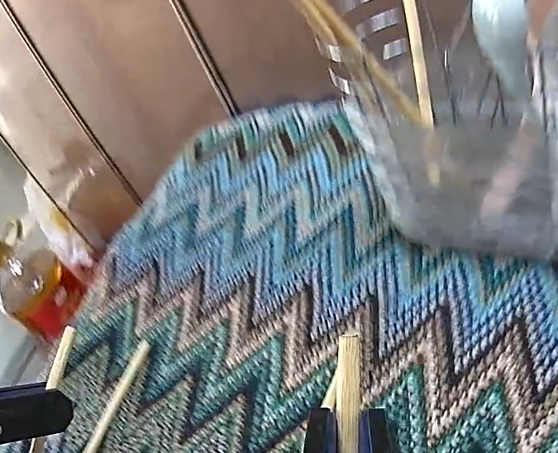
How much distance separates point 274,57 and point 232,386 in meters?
0.29

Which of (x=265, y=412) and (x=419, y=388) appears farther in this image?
(x=265, y=412)

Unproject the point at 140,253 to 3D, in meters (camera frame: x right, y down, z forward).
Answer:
(-0.110, 0.019, 0.392)

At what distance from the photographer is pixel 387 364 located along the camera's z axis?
252mm

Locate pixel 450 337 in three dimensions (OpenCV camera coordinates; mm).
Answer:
(87, 56, 247)

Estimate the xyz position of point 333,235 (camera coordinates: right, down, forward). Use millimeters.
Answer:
(35, 6, 332)

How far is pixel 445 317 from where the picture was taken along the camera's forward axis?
10.10 inches

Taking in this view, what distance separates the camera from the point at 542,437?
0.19 metres

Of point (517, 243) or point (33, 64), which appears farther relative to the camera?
point (33, 64)

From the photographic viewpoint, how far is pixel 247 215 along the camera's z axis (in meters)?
0.38

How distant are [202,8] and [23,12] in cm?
27.0

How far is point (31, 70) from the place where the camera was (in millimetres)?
613

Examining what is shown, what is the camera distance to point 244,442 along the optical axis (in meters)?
0.25

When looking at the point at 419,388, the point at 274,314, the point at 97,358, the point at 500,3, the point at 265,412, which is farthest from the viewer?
the point at 97,358

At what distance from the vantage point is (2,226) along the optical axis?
1078 millimetres

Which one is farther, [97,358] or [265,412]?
[97,358]

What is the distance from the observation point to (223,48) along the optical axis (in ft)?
1.50

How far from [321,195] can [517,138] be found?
6.86 inches

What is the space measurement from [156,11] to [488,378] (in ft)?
1.39

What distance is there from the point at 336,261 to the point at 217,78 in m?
0.26

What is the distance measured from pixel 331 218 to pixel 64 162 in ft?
1.91

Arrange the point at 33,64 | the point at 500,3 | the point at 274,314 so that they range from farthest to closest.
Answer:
the point at 33,64 → the point at 274,314 → the point at 500,3

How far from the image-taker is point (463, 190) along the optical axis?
0.803 feet
